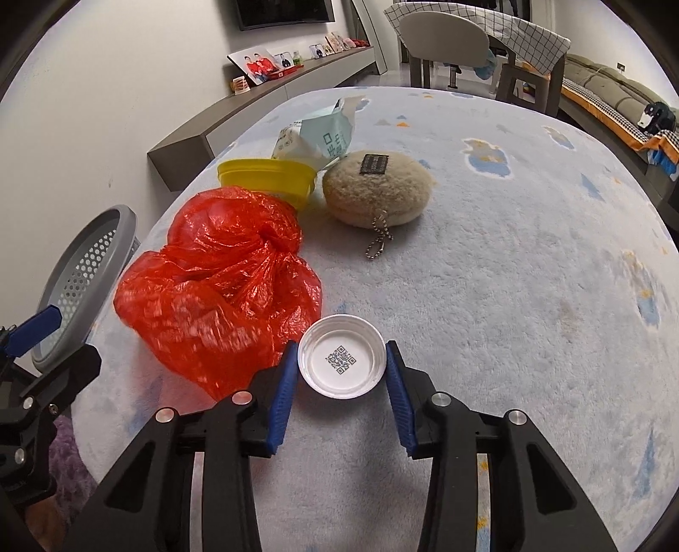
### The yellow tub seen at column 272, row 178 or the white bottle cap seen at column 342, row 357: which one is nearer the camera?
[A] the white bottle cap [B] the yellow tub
[A]

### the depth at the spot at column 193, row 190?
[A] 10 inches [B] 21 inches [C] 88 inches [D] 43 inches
[A]

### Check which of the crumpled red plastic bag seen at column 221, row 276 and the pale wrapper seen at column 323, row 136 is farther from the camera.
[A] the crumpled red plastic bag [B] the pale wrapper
[B]

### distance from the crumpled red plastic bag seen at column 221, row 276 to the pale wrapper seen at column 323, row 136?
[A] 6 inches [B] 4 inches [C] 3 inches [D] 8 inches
[B]

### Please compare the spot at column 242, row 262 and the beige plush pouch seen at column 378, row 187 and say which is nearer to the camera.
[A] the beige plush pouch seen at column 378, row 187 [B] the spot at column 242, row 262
[B]

